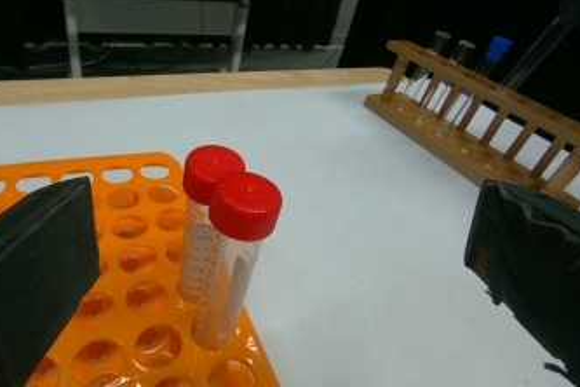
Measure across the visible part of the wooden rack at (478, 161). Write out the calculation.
Real size ~ 21.3 cm
Edges: (387, 86), (576, 176)
Size in the image = sqrt((576 - 387)**2 + (176 - 86)**2) = 209 px
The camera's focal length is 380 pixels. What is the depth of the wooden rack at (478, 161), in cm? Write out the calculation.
Depth = focal length * real size / size in the image = 380 * 21.3 / 209 = 38.7 cm
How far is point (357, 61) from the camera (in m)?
1.552
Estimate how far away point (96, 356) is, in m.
0.145
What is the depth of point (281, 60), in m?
2.429
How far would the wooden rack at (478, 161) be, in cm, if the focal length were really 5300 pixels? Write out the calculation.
Depth = focal length * real size / size in the image = 5300 * 21.3 / 209 = 540.1 cm
